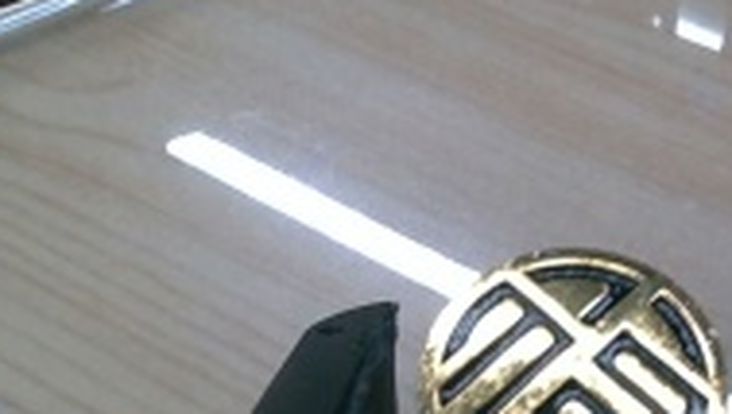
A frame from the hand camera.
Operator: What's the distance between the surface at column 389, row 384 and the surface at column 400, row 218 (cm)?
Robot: approx. 5.1 centimeters
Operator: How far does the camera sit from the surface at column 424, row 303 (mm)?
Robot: approx. 128 millimeters
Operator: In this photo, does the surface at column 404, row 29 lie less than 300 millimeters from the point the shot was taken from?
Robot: yes
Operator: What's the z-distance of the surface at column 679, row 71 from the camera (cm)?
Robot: approx. 14.4 centimeters
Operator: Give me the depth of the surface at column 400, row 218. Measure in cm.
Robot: approx. 13.8 centimeters
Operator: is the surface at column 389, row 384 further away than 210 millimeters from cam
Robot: no
